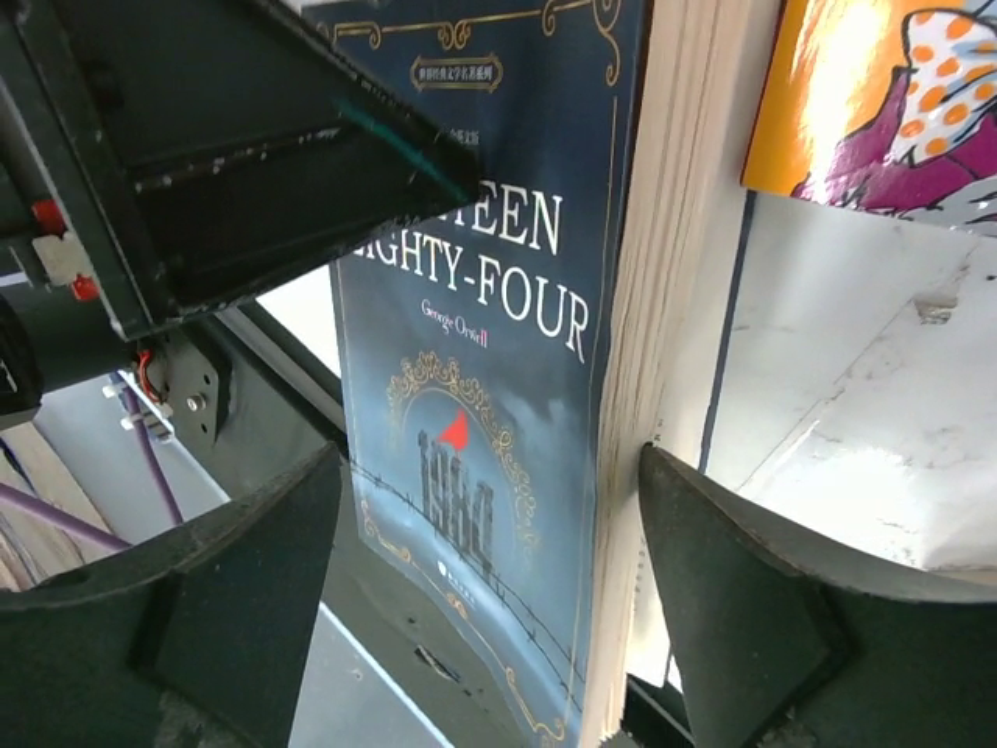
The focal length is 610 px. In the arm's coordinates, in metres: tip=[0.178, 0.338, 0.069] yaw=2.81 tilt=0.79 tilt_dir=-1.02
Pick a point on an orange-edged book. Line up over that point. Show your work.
Orange-edged book: at (877, 112)
Where the gripper would land: (531, 432)
Offset right in the picture: about 0.062 m
Offset up in the picture: about 0.078 m
Picture right, in the arm's axes = (cos(yaw), sin(yaw)) = (cos(2.81), sin(2.81)) = (-0.946, 0.326)
Picture up, in the arm's axes = (-sin(yaw), cos(yaw)) = (-0.326, -0.946)
Move = offset right * picture right + offset up * picture up = 0.062 * (-0.946, 0.326) + 0.078 * (-0.326, -0.946) = (-0.084, -0.054) m
Goal = tip + move = (0.178, 0.338) + (-0.084, -0.054) = (0.094, 0.284) m
Length of the move = sqrt((-0.084)^2 + (-0.054)^2) = 0.100 m
Lined up already (within 0.02 m)? 0.100 >= 0.02, so no
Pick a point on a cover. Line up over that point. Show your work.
Cover: at (472, 312)
Where the gripper would land: (531, 432)
Offset right in the picture: about -0.024 m
Offset up in the picture: about 0.027 m
Picture right, in the arm's axes = (cos(yaw), sin(yaw)) = (cos(2.81), sin(2.81)) = (-0.946, 0.326)
Picture up, in the arm's axes = (-sin(yaw), cos(yaw)) = (-0.326, -0.946)
Move = offset right * picture right + offset up * picture up = -0.024 * (-0.946, 0.326) + 0.027 * (-0.326, -0.946) = (0.014, -0.033) m
Goal = tip + move = (0.178, 0.338) + (0.014, -0.033) = (0.192, 0.305) m
Length of the move = sqrt(0.014^2 + (-0.033)^2) = 0.036 m
Lined up already (within 0.02 m)? 0.036 >= 0.02, so no
